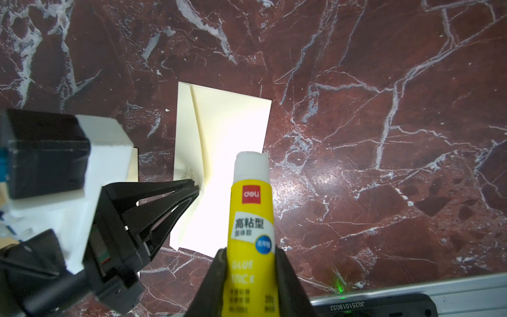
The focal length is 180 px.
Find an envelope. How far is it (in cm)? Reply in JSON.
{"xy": [220, 118], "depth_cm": 21.2}
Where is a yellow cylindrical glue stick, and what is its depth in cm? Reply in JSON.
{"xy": [250, 287], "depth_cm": 7.1}
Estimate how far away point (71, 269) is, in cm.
11.7
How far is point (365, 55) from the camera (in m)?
0.173
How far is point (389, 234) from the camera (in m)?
0.215
